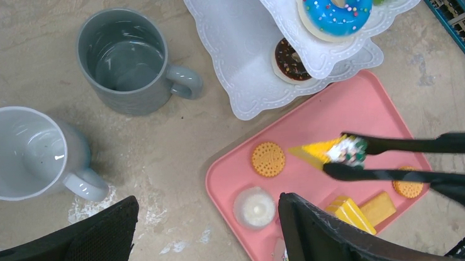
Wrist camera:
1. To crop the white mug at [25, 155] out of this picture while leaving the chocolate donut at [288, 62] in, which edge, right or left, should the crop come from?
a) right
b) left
b
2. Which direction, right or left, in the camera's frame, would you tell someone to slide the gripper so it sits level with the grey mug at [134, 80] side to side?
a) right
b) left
b
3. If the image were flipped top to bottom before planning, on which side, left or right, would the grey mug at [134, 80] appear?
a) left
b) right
a
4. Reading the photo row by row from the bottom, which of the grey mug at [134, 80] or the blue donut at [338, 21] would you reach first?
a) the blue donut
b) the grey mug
b
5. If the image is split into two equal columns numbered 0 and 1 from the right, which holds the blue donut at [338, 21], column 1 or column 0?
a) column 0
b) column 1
a
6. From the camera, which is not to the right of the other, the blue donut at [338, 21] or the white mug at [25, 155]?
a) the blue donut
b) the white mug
b
